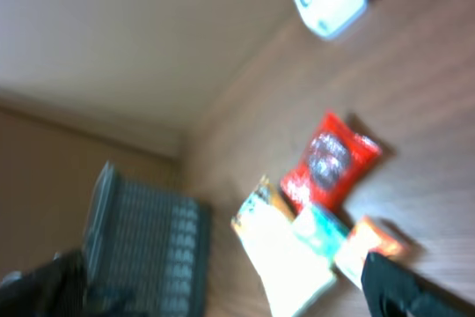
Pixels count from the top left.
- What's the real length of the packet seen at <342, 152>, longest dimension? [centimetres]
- 15.0 centimetres, roughly.
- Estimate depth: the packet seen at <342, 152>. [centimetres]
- Somewhere near 38.8 centimetres.
